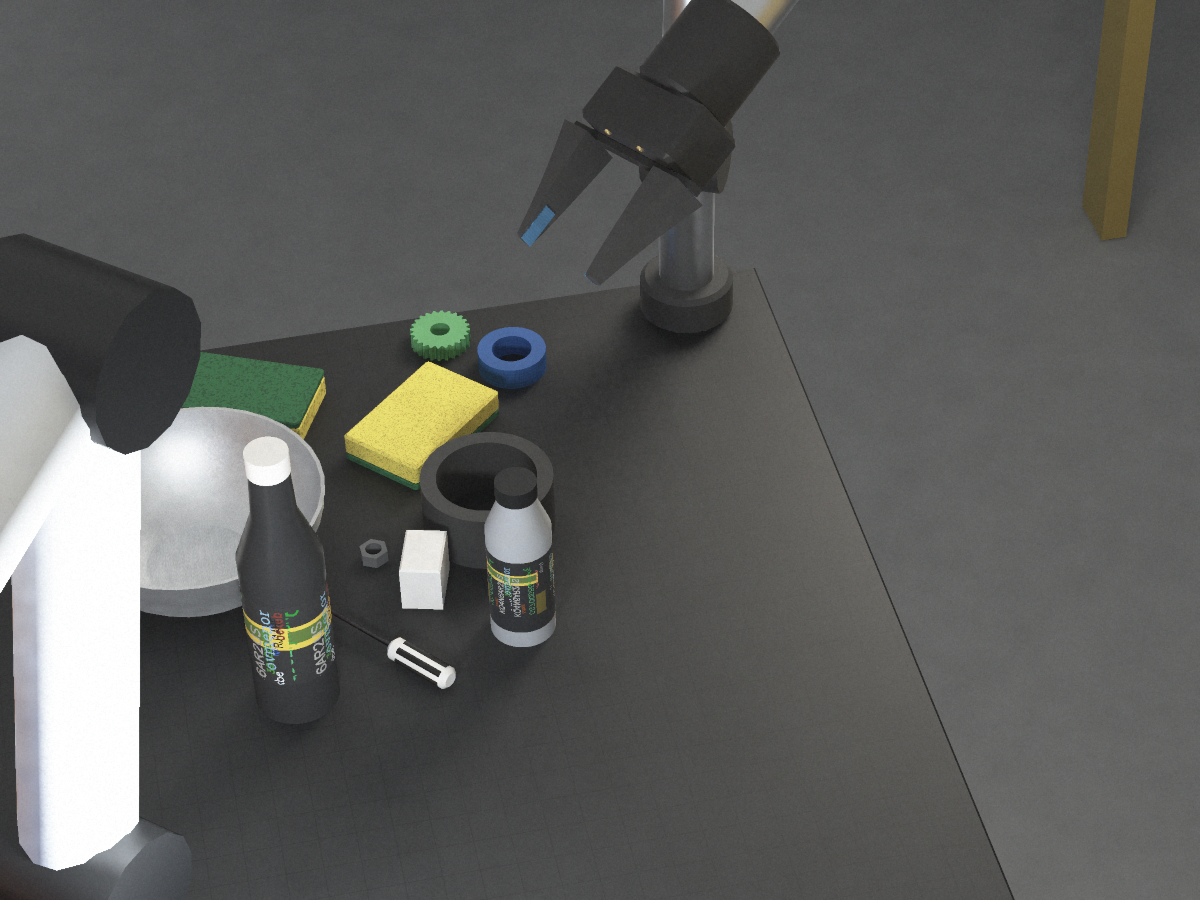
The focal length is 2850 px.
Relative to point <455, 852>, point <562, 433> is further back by 32 cm.
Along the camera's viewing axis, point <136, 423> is 151 cm out.
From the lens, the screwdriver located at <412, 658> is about 203 cm away.
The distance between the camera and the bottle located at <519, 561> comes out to 201 cm.
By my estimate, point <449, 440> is 220 cm from the camera.
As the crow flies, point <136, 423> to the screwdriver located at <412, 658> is 56 cm.
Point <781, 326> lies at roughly 380 cm from the camera.
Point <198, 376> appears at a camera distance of 226 cm.
